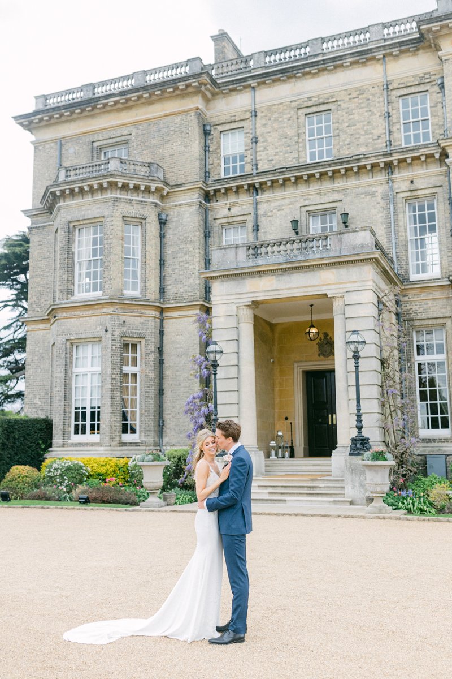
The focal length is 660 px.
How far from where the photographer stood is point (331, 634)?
18.0 ft

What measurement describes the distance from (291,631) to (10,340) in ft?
102

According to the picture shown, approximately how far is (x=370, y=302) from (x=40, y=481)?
36.5ft

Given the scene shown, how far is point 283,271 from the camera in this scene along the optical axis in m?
18.4

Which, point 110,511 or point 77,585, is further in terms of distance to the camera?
point 110,511

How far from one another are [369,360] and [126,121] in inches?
545

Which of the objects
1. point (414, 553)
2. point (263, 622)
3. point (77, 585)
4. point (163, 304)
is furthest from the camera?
point (163, 304)

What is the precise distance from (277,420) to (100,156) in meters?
12.1

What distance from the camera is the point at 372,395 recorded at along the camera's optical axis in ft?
55.3

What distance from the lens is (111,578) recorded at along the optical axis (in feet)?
25.9

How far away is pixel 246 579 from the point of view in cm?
546

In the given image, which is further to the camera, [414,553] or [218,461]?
[218,461]

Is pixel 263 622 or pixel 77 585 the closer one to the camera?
pixel 263 622

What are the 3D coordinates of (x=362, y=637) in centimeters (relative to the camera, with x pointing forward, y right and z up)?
(538, 112, -245)

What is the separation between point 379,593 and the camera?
702 centimetres

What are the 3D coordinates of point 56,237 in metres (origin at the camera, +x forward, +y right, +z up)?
(24.36, -6.31, 3.79)

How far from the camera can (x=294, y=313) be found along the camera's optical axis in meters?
21.8

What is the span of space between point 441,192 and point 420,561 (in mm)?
14841

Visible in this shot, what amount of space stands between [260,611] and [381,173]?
58.7ft

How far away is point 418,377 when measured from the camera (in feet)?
68.7

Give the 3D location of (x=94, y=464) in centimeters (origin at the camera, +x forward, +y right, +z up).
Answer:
(2012, -403, -382)

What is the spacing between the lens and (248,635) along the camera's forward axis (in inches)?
219

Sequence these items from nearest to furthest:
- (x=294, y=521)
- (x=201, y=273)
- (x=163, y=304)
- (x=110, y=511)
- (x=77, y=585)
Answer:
(x=77, y=585), (x=294, y=521), (x=110, y=511), (x=201, y=273), (x=163, y=304)
